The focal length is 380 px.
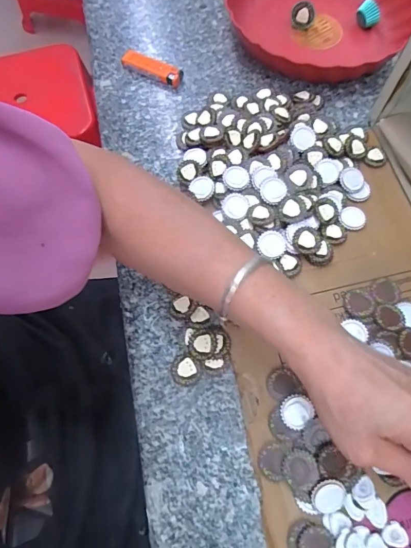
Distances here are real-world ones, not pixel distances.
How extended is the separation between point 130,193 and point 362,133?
30.1 centimetres

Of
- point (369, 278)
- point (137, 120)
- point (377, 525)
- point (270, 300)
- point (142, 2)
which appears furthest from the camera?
point (142, 2)

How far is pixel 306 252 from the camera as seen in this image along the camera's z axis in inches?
14.20

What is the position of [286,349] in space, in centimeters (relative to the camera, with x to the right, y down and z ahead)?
(5.2, 4.8, 24.0)

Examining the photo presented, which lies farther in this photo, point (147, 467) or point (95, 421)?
point (95, 421)

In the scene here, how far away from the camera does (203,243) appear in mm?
254

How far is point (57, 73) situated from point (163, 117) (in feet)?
2.011

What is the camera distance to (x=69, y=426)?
1.243 ft

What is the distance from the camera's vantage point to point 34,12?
1509 millimetres

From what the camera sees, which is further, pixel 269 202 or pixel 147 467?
pixel 269 202

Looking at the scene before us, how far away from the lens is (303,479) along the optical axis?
0.295 m

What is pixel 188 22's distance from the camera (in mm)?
515

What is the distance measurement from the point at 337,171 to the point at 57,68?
0.790 m

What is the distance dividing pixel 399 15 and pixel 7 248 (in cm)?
56.3

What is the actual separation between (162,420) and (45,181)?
0.222 metres

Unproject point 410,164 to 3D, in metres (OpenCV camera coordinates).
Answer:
(0.214, -0.114, 0.378)

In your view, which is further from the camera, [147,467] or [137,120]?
[137,120]

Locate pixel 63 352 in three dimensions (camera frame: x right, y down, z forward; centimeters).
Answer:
(-15.3, 8.4, 42.1)

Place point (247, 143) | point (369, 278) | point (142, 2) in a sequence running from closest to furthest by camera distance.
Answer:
point (369, 278)
point (247, 143)
point (142, 2)

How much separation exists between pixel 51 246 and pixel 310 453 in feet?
0.830

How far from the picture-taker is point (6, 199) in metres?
0.210

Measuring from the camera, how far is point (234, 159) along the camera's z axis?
395mm

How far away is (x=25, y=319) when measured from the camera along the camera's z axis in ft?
1.417
